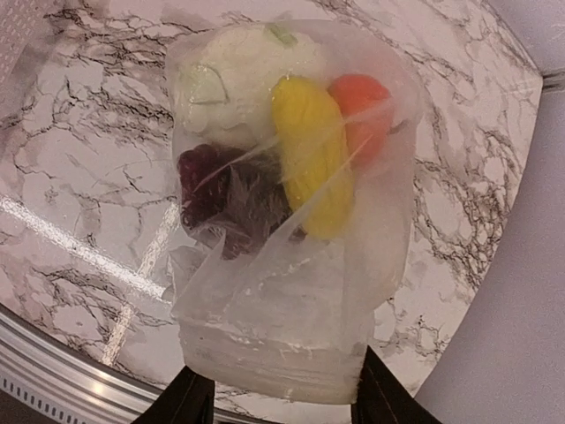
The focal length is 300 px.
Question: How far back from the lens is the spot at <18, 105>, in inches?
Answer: 8.6 in.

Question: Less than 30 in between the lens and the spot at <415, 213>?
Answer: Yes.

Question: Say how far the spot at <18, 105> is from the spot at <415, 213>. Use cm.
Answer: 45.2 cm.

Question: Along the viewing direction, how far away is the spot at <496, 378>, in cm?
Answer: 30.3 cm.

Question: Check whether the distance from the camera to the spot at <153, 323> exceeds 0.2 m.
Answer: Yes.

